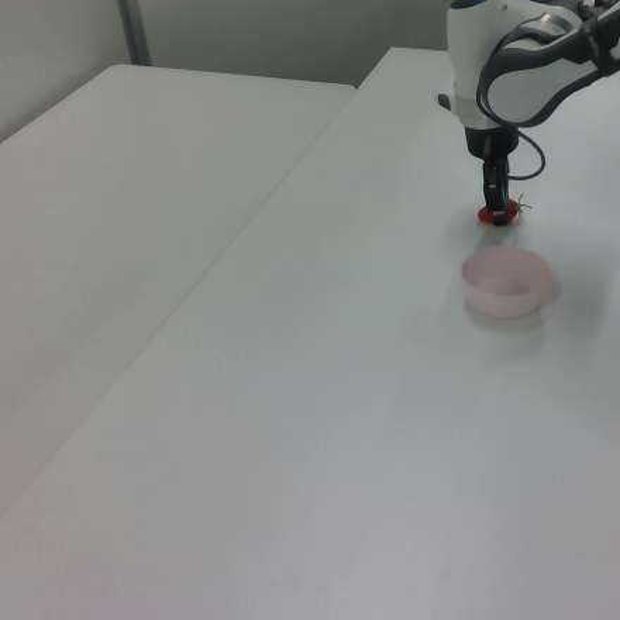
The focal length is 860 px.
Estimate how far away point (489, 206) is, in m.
1.250
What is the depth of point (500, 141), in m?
1.201
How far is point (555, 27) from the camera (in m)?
1.054
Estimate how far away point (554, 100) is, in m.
1.016
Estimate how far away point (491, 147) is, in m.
1.205
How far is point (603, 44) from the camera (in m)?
0.951
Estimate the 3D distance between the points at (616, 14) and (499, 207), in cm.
37.3
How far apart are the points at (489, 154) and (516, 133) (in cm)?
4.8
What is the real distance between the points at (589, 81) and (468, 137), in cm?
25.7
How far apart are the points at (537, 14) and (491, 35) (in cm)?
6.2
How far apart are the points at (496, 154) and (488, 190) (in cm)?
5.3
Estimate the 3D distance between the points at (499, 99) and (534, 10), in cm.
13.7
